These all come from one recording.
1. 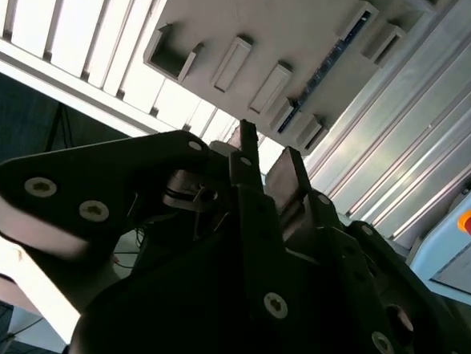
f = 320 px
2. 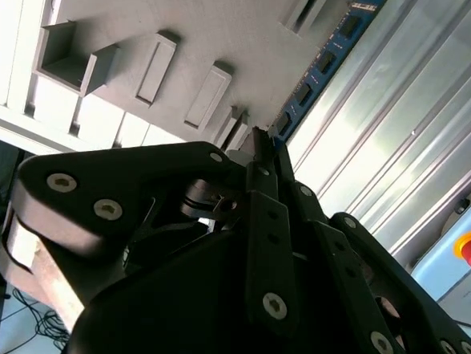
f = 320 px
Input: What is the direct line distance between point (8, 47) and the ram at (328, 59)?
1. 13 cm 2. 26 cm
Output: 2
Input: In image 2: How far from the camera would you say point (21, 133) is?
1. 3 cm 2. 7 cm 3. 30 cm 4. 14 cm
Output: 3
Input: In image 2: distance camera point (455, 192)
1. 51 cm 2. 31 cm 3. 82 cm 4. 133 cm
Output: 2
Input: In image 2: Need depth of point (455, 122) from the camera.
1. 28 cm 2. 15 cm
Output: 1
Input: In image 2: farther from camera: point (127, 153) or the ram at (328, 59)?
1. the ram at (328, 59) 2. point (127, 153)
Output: 1
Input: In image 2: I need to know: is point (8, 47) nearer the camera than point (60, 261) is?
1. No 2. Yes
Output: 1
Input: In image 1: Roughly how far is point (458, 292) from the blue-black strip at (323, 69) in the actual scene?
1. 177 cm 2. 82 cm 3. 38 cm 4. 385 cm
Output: 3
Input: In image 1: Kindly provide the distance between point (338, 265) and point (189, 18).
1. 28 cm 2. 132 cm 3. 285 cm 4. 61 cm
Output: 1
